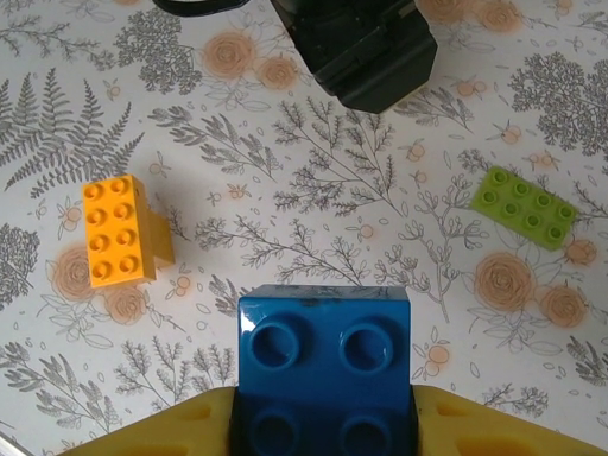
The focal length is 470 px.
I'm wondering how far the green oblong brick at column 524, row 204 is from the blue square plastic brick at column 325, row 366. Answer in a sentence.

The blue square plastic brick at column 325, row 366 and the green oblong brick at column 524, row 204 sit about 26.8cm from each other.

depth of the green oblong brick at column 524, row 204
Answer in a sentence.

The estimated depth of the green oblong brick at column 524, row 204 from the camera is 30.5cm.

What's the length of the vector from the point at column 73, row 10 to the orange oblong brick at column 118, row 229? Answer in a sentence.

The actual distance between the point at column 73, row 10 and the orange oblong brick at column 118, row 229 is close to 22.1cm.

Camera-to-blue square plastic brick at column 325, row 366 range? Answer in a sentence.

Seen from the camera, the blue square plastic brick at column 325, row 366 lies at a depth of 8.2cm.

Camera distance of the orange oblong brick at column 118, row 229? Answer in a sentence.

In this image, the depth of the orange oblong brick at column 118, row 229 is roughly 27.3cm.

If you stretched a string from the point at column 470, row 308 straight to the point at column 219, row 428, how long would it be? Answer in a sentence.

The straight-line distance between the point at column 470, row 308 and the point at column 219, row 428 is 26.1cm.

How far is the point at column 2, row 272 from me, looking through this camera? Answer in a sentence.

By my estimate, the point at column 2, row 272 is 33.4cm from the camera.

